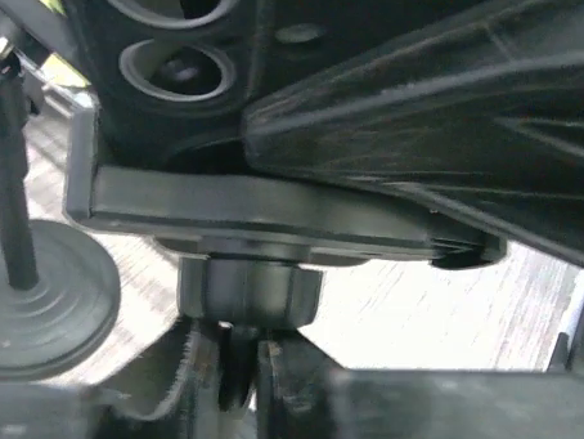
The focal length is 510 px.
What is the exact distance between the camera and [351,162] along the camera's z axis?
8.1 centimetres

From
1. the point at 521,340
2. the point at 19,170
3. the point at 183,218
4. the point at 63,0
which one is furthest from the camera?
the point at 521,340

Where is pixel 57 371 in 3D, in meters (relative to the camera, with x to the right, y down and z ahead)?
(-0.133, 0.086, 0.272)

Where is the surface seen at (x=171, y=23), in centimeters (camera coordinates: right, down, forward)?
(-1.5, -2.4, 6.3)

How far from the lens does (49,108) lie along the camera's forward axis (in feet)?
1.364

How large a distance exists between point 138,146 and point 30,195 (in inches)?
12.11

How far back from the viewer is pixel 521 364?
36.9 centimetres

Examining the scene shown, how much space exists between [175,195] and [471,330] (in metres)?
0.333

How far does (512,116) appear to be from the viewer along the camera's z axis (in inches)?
2.63

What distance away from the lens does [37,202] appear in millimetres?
349

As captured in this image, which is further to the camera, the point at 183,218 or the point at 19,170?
the point at 19,170

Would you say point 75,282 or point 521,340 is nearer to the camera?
point 75,282

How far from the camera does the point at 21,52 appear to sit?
17.0 centimetres

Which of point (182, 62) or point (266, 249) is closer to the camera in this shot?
point (182, 62)

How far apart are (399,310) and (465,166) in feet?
1.002

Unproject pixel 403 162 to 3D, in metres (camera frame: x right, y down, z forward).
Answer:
(0.017, -0.009, 0.081)

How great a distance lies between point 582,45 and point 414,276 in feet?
1.175

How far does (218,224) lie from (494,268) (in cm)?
38.1

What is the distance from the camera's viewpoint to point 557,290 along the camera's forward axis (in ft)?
1.414

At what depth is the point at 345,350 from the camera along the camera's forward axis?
1.108 ft

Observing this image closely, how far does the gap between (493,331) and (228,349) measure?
32.2 centimetres

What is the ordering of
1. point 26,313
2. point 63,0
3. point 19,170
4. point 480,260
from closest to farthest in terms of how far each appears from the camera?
1. point 63,0
2. point 480,260
3. point 19,170
4. point 26,313

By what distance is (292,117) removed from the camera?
0.239 feet
